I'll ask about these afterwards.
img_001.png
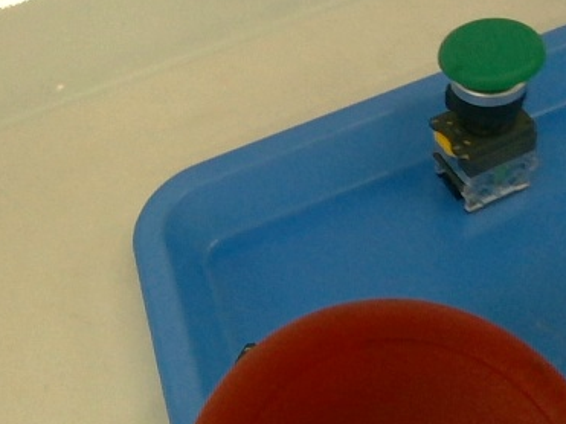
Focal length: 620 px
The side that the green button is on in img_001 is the right.
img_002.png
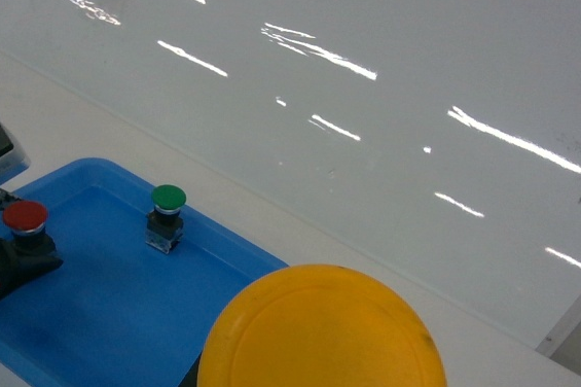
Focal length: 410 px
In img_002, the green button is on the left.
